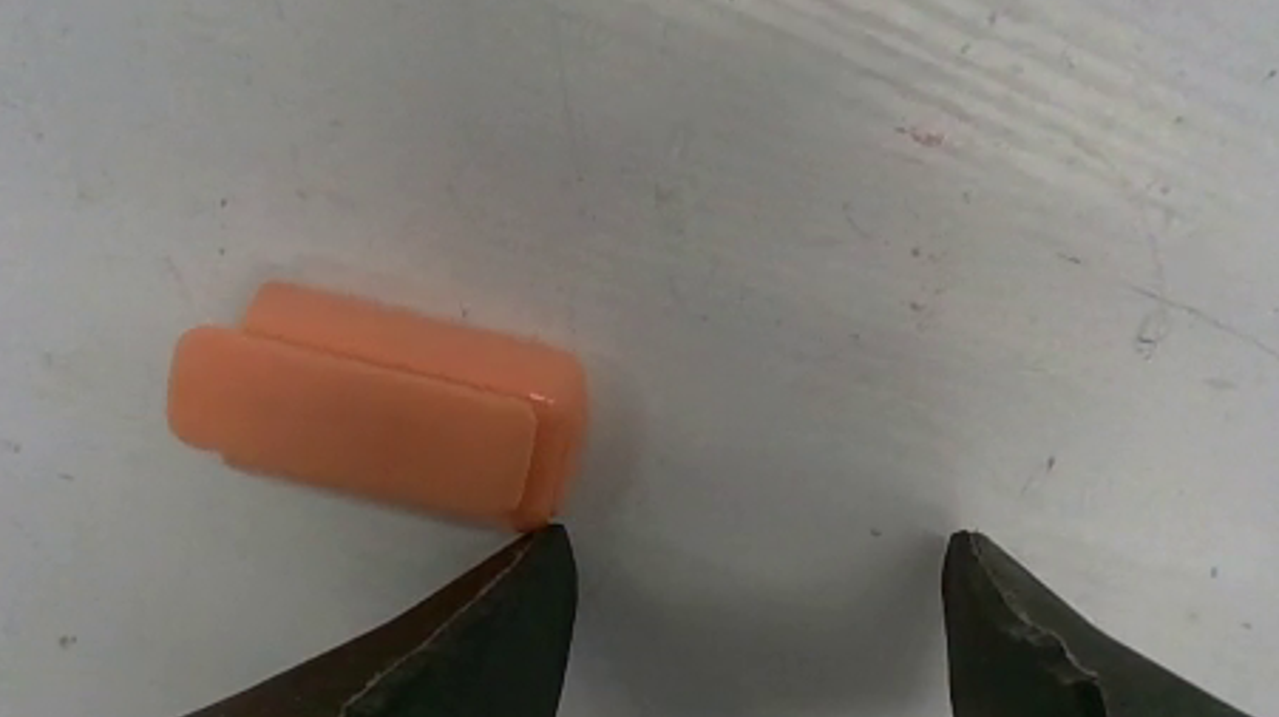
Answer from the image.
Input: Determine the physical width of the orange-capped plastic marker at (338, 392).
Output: 0.9 in.
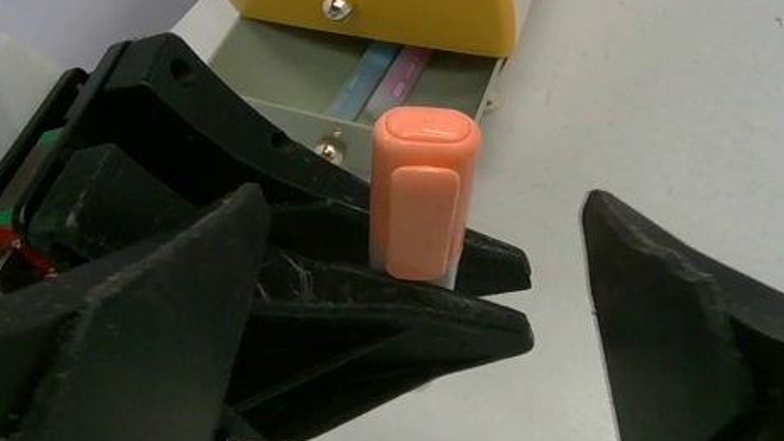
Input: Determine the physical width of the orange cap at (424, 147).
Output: 0.9 in.
